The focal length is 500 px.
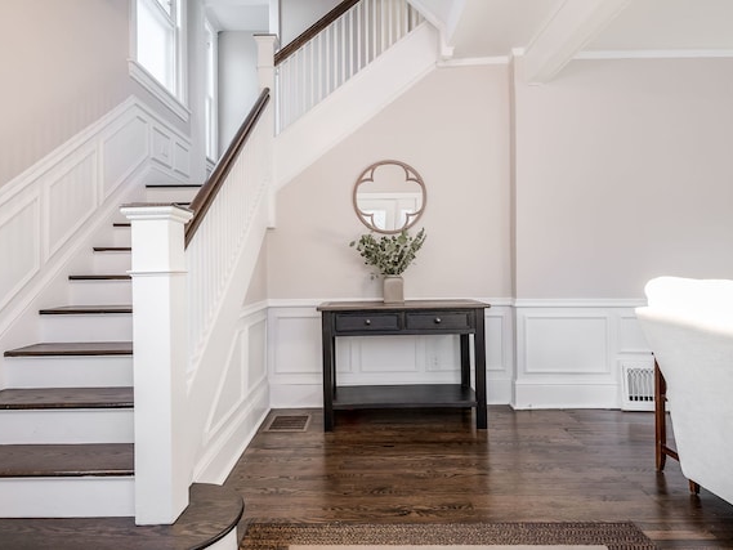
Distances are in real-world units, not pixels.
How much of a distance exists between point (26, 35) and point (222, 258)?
1547mm

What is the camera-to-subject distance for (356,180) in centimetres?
383

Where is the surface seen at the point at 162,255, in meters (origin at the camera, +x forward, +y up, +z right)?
(1.64, 0.06, -0.68)

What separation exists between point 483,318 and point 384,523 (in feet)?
5.27

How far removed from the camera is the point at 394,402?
10.7 feet

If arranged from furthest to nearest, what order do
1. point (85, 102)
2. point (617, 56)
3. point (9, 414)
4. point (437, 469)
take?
point (617, 56), point (85, 102), point (437, 469), point (9, 414)

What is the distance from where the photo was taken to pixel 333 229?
12.6 feet

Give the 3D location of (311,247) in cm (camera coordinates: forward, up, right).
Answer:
(383, 21, -43)

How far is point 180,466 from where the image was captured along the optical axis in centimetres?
175

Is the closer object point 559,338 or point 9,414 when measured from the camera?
point 9,414

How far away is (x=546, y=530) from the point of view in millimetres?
1980

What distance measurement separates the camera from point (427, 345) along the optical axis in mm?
3835

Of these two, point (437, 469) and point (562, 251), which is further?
point (562, 251)

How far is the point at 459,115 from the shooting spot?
3842 millimetres

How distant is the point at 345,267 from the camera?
3829 millimetres

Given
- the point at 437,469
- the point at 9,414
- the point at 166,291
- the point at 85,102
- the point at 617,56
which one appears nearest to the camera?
the point at 166,291

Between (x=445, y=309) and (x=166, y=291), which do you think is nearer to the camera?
(x=166, y=291)

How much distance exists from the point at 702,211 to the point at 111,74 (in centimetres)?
434

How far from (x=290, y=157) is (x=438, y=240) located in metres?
1.30

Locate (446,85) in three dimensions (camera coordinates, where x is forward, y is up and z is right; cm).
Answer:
(383, 146, 61)

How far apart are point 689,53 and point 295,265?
3.32 m

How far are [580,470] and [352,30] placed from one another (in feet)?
11.2

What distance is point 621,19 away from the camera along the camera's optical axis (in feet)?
10.7
